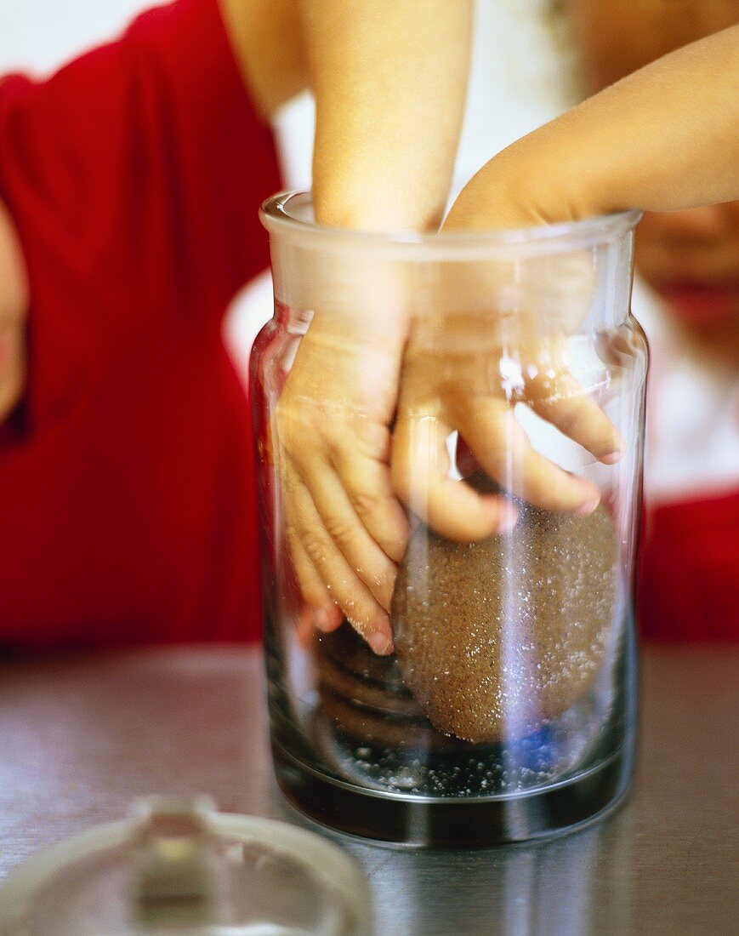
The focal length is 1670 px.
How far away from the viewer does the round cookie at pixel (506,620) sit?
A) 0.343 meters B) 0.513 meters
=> B
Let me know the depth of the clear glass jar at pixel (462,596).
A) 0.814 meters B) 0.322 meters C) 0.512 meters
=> C
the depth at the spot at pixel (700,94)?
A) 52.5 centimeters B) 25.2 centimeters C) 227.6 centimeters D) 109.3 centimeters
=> A
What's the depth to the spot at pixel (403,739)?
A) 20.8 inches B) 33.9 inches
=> A
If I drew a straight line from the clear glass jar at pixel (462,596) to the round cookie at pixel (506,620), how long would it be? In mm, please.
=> 16 millimeters
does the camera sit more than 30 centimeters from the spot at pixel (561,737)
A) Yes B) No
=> A
